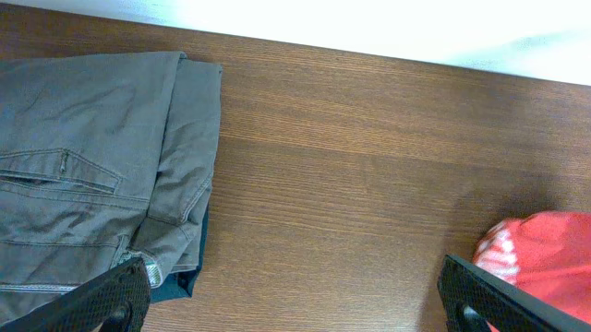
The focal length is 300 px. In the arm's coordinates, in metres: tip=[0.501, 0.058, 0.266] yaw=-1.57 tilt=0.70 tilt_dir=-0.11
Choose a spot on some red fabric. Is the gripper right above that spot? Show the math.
Red fabric: at (534, 249)
Going straight down, the gripper lands at: (274, 247)
Error right in the picture ≈ 0.291 m
Error up in the picture ≈ -0.001 m
Picture right, in the arm's axes = (cos(yaw), sin(yaw)) = (cos(-1.57), sin(-1.57)) = (0.001, -1.000)
Picture up, in the arm's axes = (-sin(yaw), cos(yaw)) = (1.000, 0.001)
Move = error right · picture right + error up · picture up = 0.291 · (0.001, -1.000) + (-0.001) · (1.000, 0.001) = (-0.001, -0.291) m
New position = tip + move = (0.501, 0.058) + (-0.001, -0.291) = (0.500, -0.233) m
Length of the move = √((-0.001)² + (-0.291)²) = 0.291 m
Lined up (within 0.02 m)? 0.291 ≥ 0.02, so no
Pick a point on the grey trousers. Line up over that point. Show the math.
Grey trousers: at (109, 116)
Going straight down, the gripper lands at: (274, 247)
Error right in the picture ≈ -0.171 m
Error up in the picture ≈ 0.128 m
Picture right, in the arm's axes = (cos(yaw), sin(yaw)) = (cos(-1.57), sin(-1.57)) = (0.001, -1.000)
Picture up, in the arm's axes = (-sin(yaw), cos(yaw)) = (1.000, 0.001)
Move = error right · picture right + error up · picture up = -0.171 · (0.001, -1.000) + 0.128 · (1.000, 0.001) = (0.128, 0.171) m
New position = tip + move = (0.501, 0.058) + (0.128, 0.171) = (0.629, 0.229) m
Length of the move = √(0.128² + 0.171²) = 0.214 m
Lined up already (within 0.02 m)? 0.214 ≥ 0.02, so no
